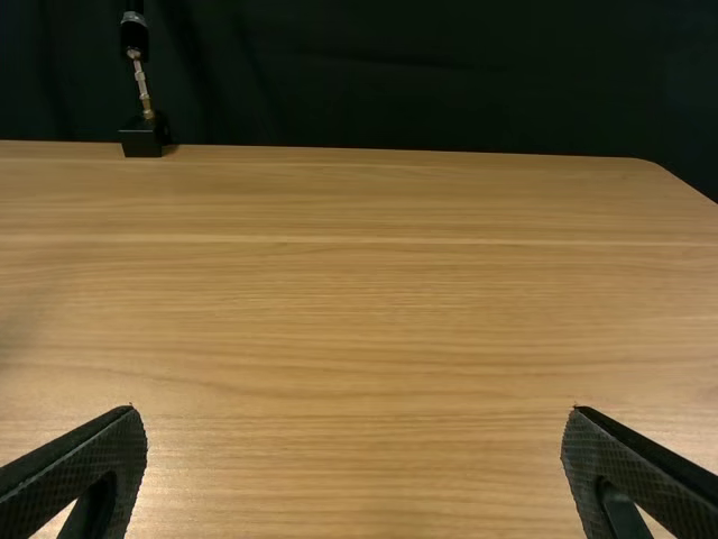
Q: Under 1000 millimeters from the camera, the small black block at (144, 136)? Yes or no?
A: yes
Q: is the point at (250, 511) further away than 300 millimeters from cam
Yes or no?
A: no
Q: Find the depth of the point at (488, 463). Use millimetres. Use a full sentence.
A: The point at (488, 463) is at a depth of 242 millimeters.
Q: From this vantage point, how far off is the point at (472, 241) (millimetres)? Use a full sentence.
A: The distance from the camera to the point at (472, 241) is 425 millimeters.
Q: Would you say the point at (294, 126) or the point at (599, 464) is farther from the camera? Use a full sentence.
A: Of the point at (294, 126) and the point at (599, 464), the one sitting further away is the point at (294, 126).
